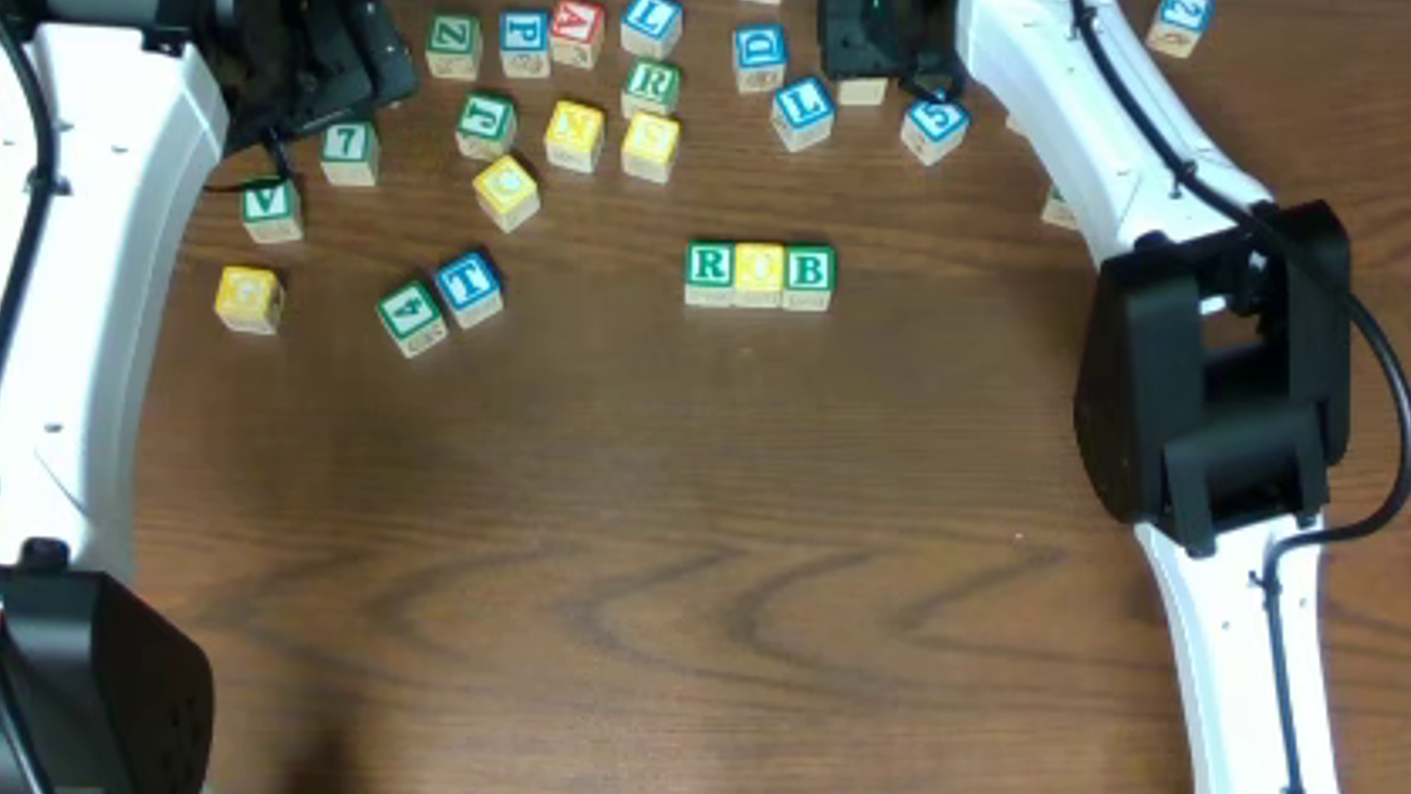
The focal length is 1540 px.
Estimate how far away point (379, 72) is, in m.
0.717
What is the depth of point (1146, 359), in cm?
58.0
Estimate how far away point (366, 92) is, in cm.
69.6
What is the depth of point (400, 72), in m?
0.718
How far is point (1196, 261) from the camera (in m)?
0.596
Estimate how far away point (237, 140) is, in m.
0.690
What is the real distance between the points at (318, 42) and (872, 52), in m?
0.337
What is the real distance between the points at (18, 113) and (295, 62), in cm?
18.4
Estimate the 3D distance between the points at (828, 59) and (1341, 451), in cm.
38.4
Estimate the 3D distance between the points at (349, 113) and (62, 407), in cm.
28.8
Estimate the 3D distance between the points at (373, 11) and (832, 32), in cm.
28.7
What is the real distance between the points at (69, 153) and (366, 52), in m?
0.256
